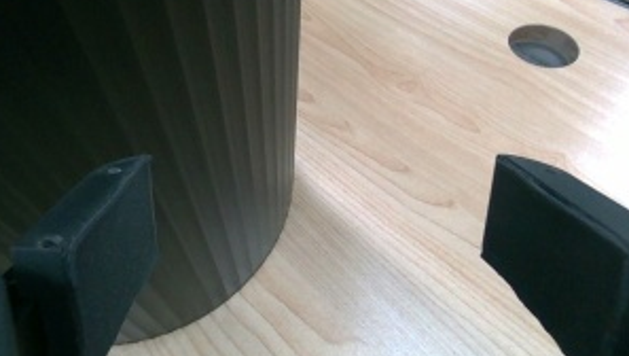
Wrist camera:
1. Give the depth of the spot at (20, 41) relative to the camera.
3.5 in
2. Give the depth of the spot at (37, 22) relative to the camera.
3.5 in
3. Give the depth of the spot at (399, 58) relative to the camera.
13.6 in
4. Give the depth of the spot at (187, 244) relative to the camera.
7.1 in
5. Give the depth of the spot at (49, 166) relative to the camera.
4.6 in
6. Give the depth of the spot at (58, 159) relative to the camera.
4.6 in
